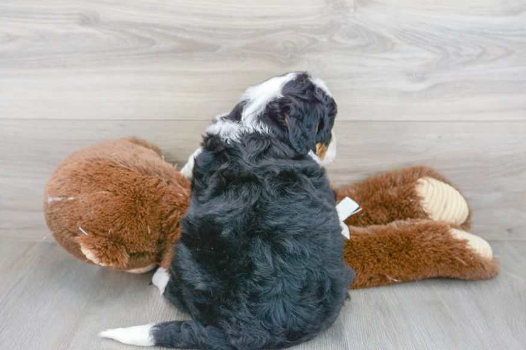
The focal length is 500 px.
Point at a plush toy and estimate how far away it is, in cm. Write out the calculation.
Pixel: (156, 196)
Opposite edges: (47, 200), (488, 247)
Size in the image = sqrt((488 - 47)^2 + (247 - 200)^2) = 443 px
True size ≈ 48.0 cm
Distance from the camera = focal length * true size / size in the image = 500 * 48.0 / 443 = 54.2 cm
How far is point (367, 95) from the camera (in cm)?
59.6
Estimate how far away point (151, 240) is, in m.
0.515
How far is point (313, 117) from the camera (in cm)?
47.2
